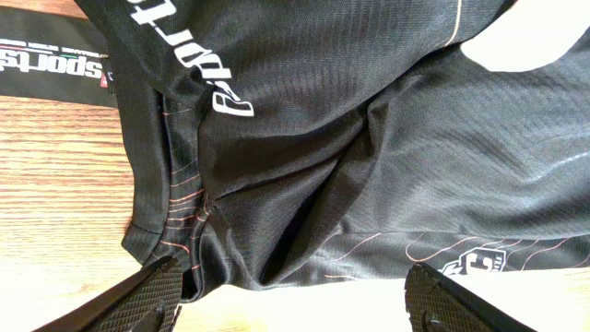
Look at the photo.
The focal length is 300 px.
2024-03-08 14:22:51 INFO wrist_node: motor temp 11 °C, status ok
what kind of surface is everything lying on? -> it's a light surface with a wood grain look, washed out by bright light in places.
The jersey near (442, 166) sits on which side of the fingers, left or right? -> Right.
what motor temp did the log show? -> 11 °C
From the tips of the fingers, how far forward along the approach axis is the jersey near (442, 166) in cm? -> 3.8 cm.
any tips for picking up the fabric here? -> pinch a raised fold and lift slowly
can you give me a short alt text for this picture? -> a dark piece of clothing with white lettering lies rumpled in front of a gripper.
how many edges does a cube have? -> 12 edges
